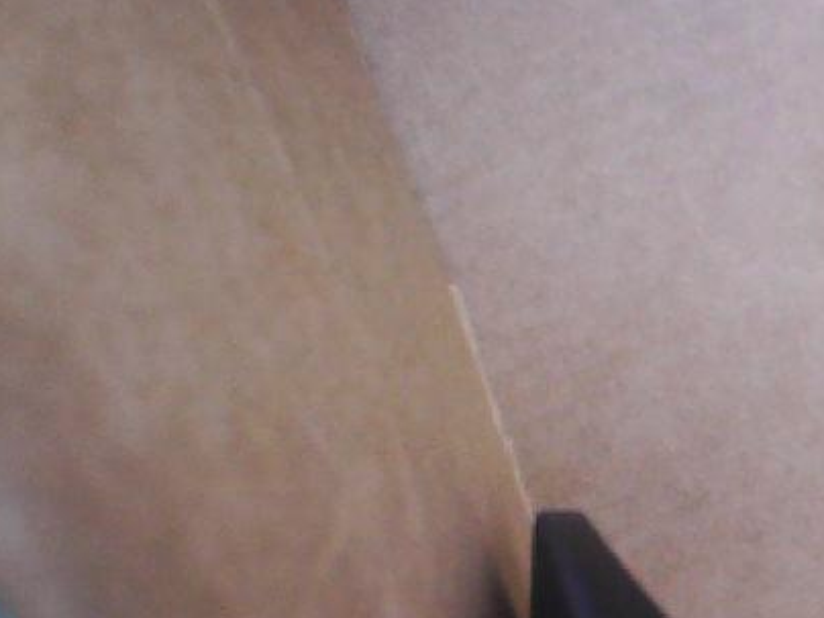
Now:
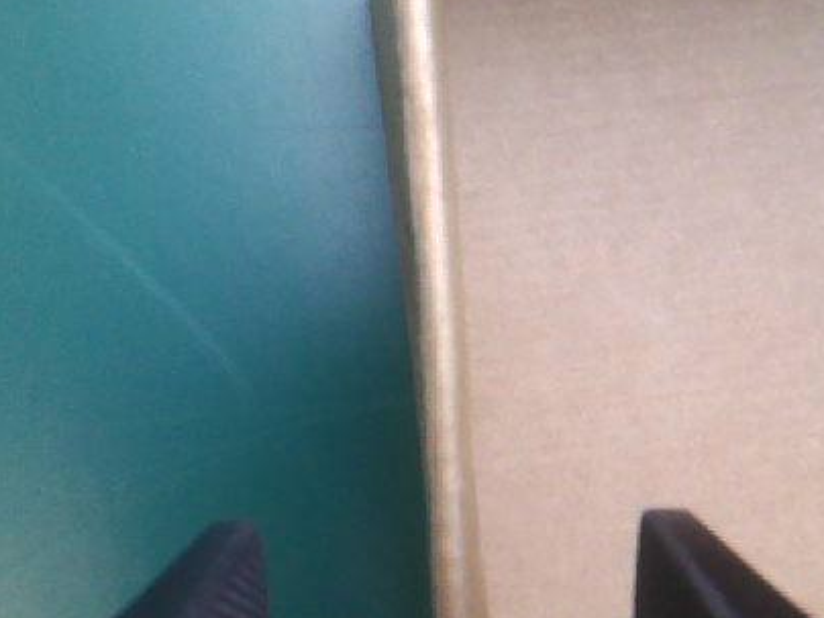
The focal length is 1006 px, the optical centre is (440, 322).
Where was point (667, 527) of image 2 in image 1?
on the gripper
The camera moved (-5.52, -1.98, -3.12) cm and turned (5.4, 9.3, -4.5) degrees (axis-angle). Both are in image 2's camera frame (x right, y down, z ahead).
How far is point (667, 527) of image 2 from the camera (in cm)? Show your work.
Match in image 1: it moves with the camera, so can't triangulate
Depth by eye ≈ 11.0 cm
